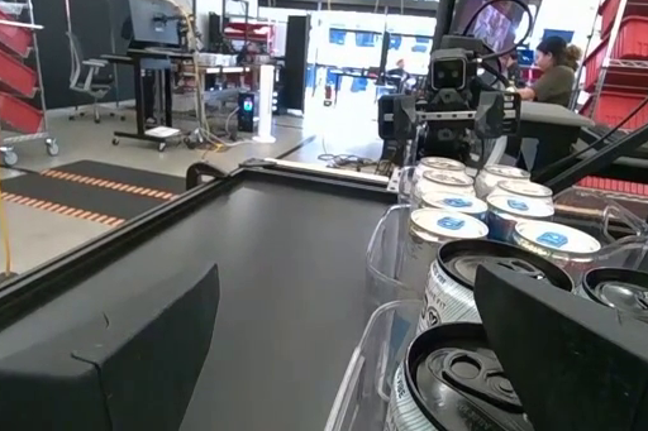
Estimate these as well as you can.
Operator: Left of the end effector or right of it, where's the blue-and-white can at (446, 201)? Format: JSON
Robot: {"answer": "right"}
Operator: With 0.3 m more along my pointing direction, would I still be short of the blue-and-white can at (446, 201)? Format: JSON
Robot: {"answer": false}
